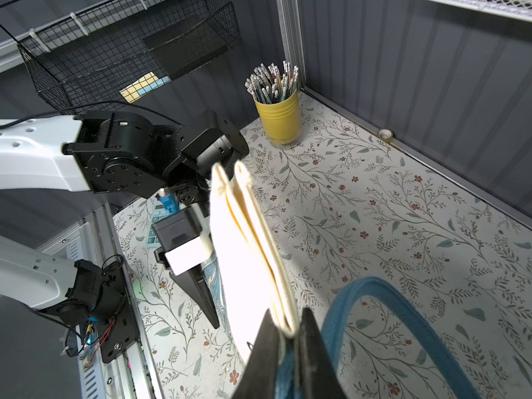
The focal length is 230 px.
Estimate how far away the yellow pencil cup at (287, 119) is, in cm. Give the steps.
Actual size ≈ 10.2 cm
Opposite edges: (263, 126), (301, 116)
Apparent size = √((301 - 263)² + (126 - 116)²) = 39 px
Distance from the camera = focal length × actual size / apparent size = 230 × 10.2 / 39 = 60.2 cm
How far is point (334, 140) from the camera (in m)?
0.668
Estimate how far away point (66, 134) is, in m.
0.216
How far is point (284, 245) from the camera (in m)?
0.522
